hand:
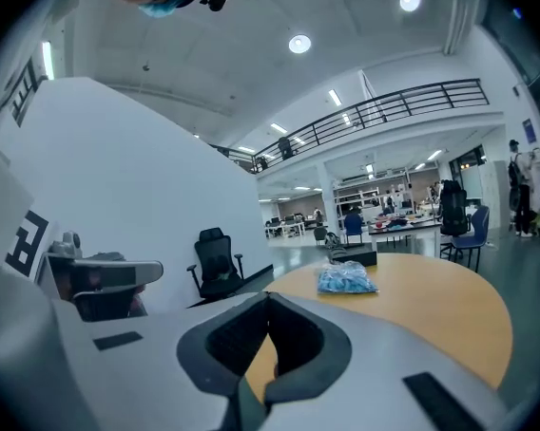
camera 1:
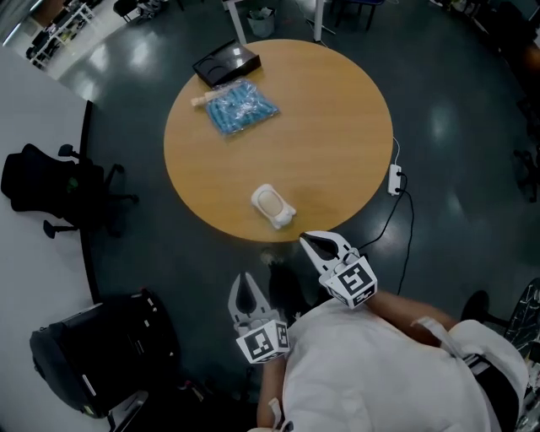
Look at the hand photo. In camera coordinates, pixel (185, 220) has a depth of 1.81 m.
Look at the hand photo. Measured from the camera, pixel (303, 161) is 3.90 m away.
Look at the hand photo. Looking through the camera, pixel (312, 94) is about 4.24 m away.
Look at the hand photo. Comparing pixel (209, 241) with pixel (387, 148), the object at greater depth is pixel (387, 148).
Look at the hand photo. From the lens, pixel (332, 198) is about 3.50 m away.
